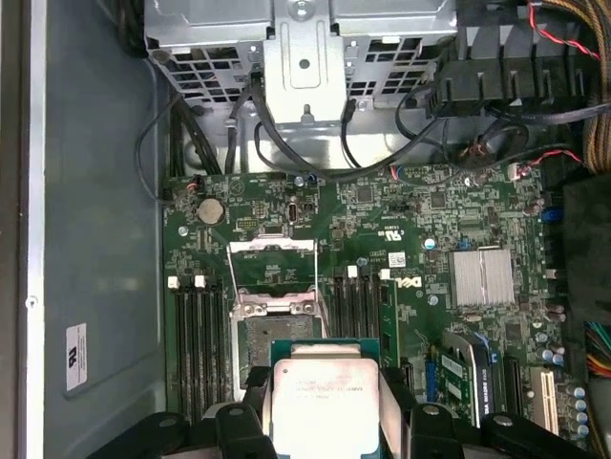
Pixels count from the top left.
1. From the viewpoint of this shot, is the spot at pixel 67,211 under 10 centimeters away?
Nope
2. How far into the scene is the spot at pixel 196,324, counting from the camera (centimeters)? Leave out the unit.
29.4
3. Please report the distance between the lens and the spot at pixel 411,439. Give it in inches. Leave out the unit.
3.8
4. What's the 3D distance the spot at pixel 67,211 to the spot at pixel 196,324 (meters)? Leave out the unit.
0.141
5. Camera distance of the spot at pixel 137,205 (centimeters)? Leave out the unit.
26.6
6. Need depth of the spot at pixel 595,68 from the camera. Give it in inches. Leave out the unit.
9.1
